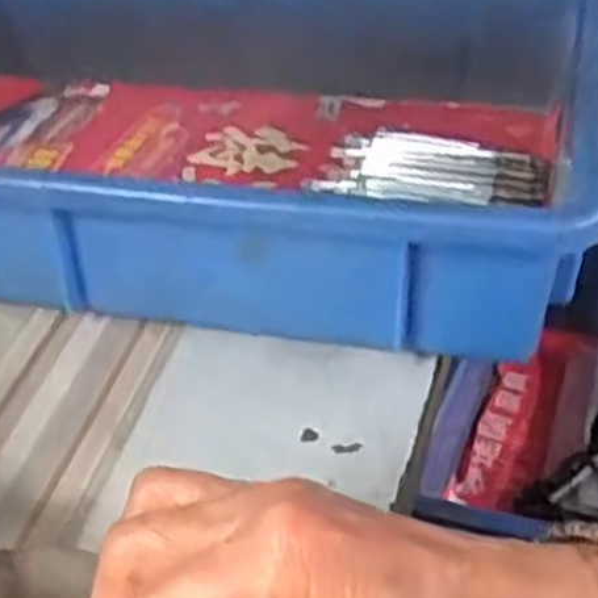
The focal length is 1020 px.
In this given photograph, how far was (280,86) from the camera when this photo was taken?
695 millimetres

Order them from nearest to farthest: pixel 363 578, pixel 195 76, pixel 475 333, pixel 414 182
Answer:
pixel 363 578, pixel 475 333, pixel 414 182, pixel 195 76

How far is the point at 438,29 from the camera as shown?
0.637 metres

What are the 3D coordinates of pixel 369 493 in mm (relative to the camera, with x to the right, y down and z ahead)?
(26, 71, 374)

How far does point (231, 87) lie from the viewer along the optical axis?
70.1 cm

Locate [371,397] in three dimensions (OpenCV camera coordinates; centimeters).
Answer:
(2.9, 4.1, 42.3)

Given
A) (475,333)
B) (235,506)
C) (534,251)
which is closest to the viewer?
(235,506)

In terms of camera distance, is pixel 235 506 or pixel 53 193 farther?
pixel 53 193

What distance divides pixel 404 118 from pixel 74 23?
0.229 m

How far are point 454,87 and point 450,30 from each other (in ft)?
0.126

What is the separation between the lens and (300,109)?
66.1 centimetres

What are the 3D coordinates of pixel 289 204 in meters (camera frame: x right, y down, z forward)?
(-0.004, -0.036, 0.398)

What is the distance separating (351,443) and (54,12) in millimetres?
418

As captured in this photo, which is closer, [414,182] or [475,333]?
[475,333]

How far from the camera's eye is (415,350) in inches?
17.38

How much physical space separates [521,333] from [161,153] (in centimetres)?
27.8

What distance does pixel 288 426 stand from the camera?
0.405 m

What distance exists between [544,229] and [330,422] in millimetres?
108

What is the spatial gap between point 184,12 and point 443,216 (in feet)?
1.123

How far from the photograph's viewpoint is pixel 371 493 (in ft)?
1.228

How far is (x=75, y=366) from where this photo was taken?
1.444 feet

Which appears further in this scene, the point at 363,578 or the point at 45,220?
the point at 45,220

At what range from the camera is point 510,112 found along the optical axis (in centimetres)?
64.0
